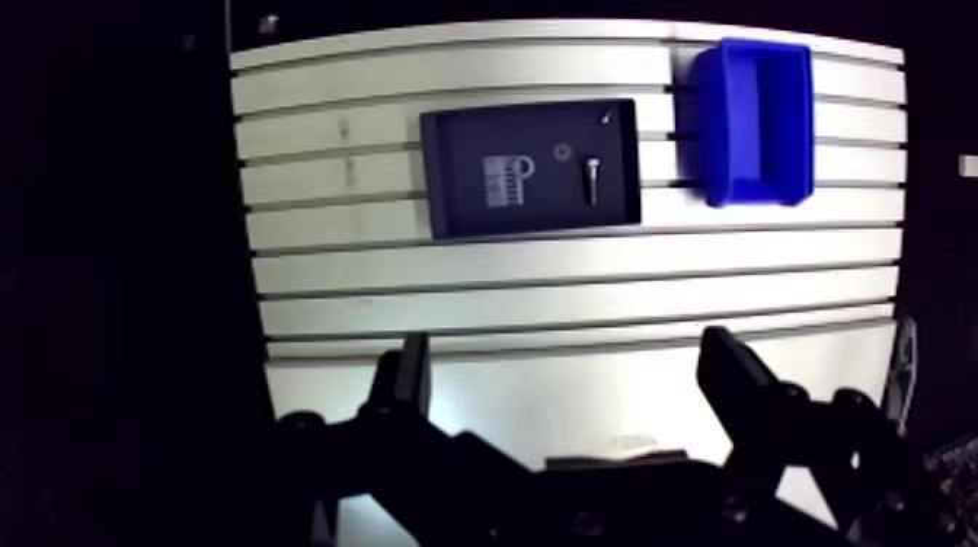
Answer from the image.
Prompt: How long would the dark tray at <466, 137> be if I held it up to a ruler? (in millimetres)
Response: 209 mm.

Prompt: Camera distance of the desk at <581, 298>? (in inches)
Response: 23.2 in.

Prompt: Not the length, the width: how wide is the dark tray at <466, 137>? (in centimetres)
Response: 12.8 cm.

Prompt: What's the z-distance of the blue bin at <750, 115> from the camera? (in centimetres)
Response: 52.9 cm.

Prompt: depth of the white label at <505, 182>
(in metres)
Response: 0.553 m.

